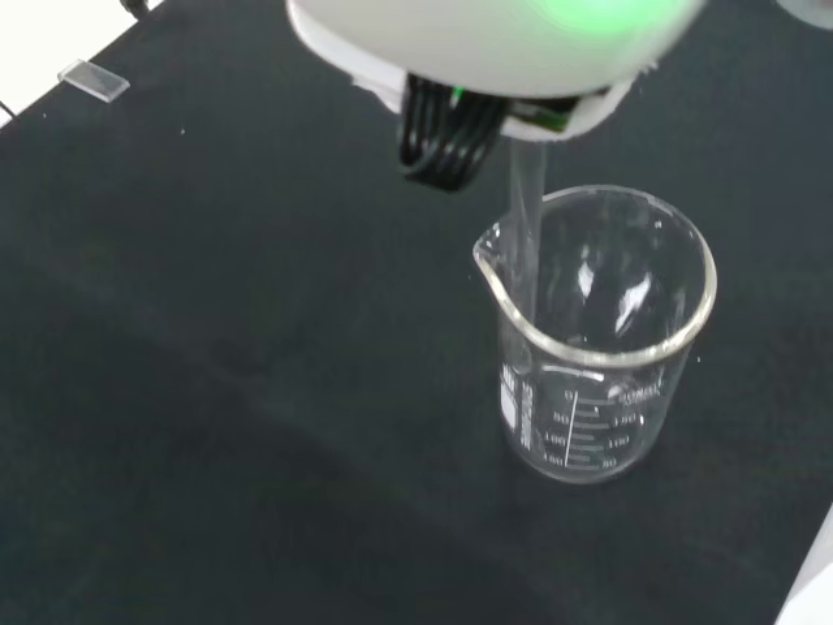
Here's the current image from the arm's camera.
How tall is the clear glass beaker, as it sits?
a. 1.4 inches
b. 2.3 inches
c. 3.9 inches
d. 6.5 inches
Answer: c
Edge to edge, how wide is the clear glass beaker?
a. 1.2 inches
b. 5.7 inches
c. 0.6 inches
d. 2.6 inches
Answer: d
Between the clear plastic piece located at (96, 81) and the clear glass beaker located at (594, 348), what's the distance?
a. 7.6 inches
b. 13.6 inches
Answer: b
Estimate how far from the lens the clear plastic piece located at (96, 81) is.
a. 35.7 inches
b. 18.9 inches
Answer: b
